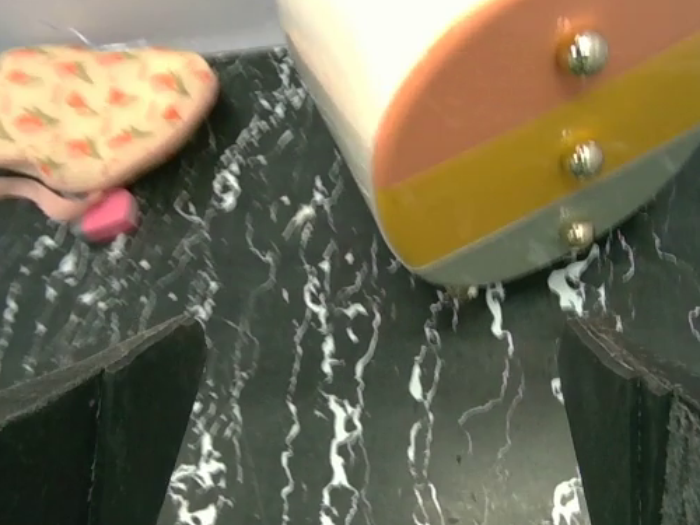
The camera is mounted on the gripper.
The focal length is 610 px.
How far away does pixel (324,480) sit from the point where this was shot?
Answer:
41.5 centimeters
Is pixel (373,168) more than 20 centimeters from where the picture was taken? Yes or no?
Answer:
yes
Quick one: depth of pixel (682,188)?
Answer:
44.0 centimeters
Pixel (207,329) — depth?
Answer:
50.1 centimeters
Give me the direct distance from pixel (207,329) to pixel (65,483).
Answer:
41.6 centimeters
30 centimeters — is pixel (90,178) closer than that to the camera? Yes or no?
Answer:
no
